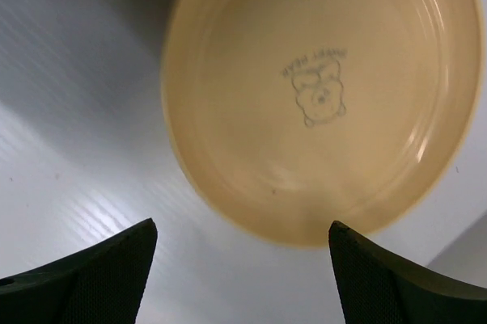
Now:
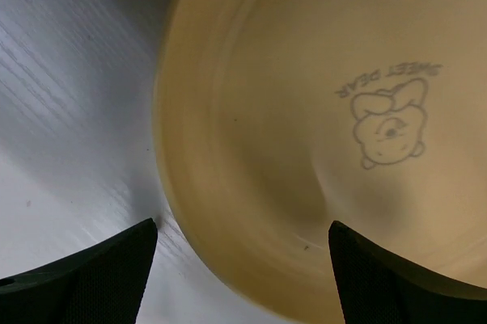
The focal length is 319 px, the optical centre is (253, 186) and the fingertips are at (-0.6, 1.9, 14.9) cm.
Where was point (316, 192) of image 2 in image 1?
[275, 146]
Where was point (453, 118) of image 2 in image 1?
[361, 86]
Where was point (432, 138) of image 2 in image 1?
[349, 101]
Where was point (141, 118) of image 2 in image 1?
[149, 100]
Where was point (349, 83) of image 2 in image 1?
[288, 66]
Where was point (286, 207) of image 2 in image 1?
[255, 159]
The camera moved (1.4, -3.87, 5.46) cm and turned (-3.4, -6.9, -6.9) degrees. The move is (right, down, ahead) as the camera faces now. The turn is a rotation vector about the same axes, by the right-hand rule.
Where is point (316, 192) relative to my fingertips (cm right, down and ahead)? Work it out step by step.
Same point in image 1: (275, 146)
Lens distortion: small
Corrected for the turn = (275, 146) rotated by (3.4, 6.9, 6.9) degrees = (320, 131)
Disparity in y = 131 - 192 = -61 px
Pixels from centre = 131 - 186 = -55 px
Depth = (focal length * move down - pixels from centre * move ahead) / disparity = (319 * (-3.87) - (-55) * 5.46) / (-61) = (-1234.53 - (-300.3)) / (-61) = -934.23 / (-61) = 15.3 cm
Right of the camera = (x - centre x) * depth / focal length = (316 - 253) * 15.3 / 319 = 3.0 cm
Down from the camera = (y - centre y) * depth / focal length = (192 - 186) * 15.3 / 319 = 0.3 cm
Offset = (right, down, depth) - fingertips = (3.0, 0.3, 15.3) - (-0.6, 1.9, 14.9) = (3.6, -1.6, 0.4) cm
Between the fingers? maybe
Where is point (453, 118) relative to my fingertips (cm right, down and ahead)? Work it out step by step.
Same point in image 1: (361, 86)
Lens distortion: small
Corrected for the turn = (361, 86) rotated by (3.4, 6.9, 6.9) degrees = (422, 76)
Disparity in y = 76 - 118 = -42 px
Pixels from centre = 76 - 186 = -110 px
Depth = (focal length * move down - pixels from centre * move ahead) / disparity = (319 * (-3.87) - (-110) * 5.46) / (-42) = (-1234.53 - (-600.6)) / (-42) = -633.93 / (-42) = 15.1 cm
Right of the camera = (x - centre x) * depth / focal length = (453 - 253) * 15.1 / 319 = 9.5 cm
Down from the camera = (y - centre y) * depth / focal length = (118 - 186) * 15.1 / 319 = -3.2 cm
Offset = (right, down, depth) - fingertips = (9.5, -3.2, 15.1) - (-0.6, 1.9, 14.9) = (10.1, -5.1, 0.2) cm
Between the fingers? no
